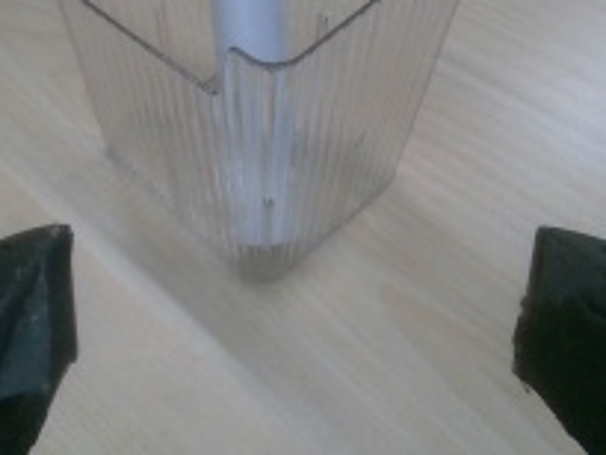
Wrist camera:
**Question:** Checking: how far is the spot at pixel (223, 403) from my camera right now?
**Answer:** roughly 21.0 cm

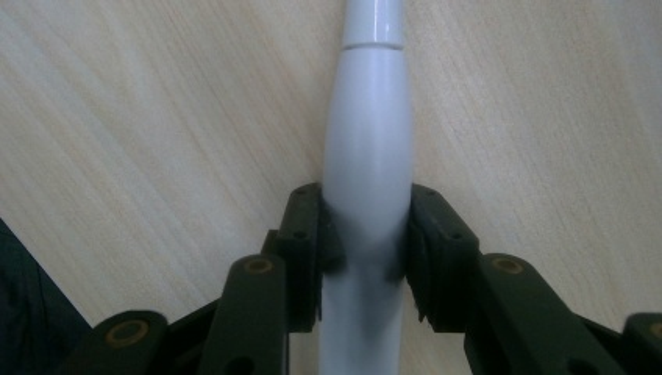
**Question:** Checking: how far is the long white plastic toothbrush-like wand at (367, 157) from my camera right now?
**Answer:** roughly 8.2 cm

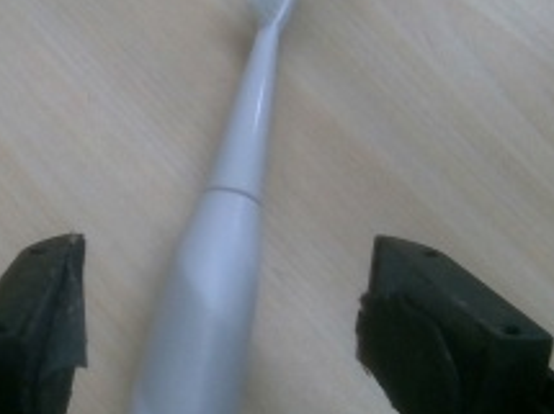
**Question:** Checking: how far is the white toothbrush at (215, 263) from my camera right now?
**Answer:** roughly 14.3 cm

